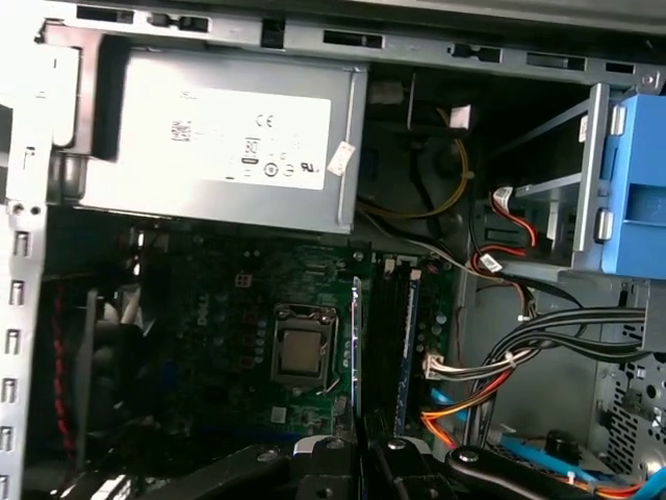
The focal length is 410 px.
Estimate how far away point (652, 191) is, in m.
0.185
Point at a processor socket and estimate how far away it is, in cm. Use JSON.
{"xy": [303, 348], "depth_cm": 33.4}
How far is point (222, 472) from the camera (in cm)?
9.5
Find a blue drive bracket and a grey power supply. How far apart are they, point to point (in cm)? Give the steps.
Blue drive bracket: pixel (641, 188), depth ~ 18.5 cm
Grey power supply: pixel (219, 140), depth ~ 19.4 cm
Difference in the image plane ~ 19.5 cm
Depth difference = 19.4 - 18.5 = 0.9 cm
Distance = sqrt(difference in the image plane**2 + depth difference**2) = sqrt(19.5**2 + 0.9**2) = 19.5 cm
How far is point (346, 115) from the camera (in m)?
0.193
